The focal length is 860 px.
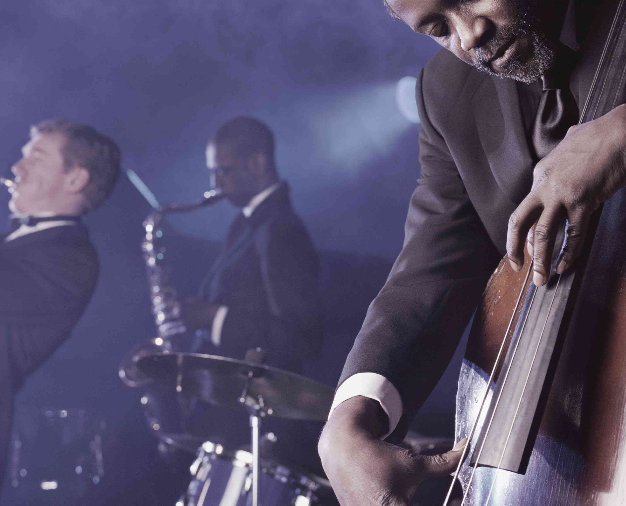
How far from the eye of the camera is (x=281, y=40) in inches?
185

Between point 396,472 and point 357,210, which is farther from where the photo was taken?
point 357,210

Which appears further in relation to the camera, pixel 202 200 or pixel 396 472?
pixel 202 200

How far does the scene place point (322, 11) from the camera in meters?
4.74

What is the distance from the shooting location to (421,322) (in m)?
1.15

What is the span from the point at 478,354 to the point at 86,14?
3958 millimetres

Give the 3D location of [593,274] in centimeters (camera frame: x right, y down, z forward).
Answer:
(28, 2, 87)

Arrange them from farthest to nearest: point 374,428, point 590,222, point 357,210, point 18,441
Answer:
point 357,210 → point 18,441 → point 374,428 → point 590,222

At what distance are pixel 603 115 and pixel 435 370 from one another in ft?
1.42

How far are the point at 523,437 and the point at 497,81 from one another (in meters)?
0.55

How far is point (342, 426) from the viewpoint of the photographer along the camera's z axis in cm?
101

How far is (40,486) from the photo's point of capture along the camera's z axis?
3.83m

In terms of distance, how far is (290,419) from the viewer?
152 inches

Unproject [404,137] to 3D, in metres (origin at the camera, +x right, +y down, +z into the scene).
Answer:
(0.50, -0.63, 4.83)

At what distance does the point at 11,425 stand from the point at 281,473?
1330mm

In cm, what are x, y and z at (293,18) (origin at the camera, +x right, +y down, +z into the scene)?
(-11, -126, 472)

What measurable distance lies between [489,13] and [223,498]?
2636 millimetres

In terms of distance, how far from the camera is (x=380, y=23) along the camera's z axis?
15.9 feet

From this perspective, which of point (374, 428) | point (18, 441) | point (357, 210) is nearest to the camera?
point (374, 428)

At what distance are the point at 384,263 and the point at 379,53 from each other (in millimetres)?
1171

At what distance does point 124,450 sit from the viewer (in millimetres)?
4008

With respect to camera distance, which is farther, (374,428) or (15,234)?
(15,234)

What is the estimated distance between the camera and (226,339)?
4137 mm
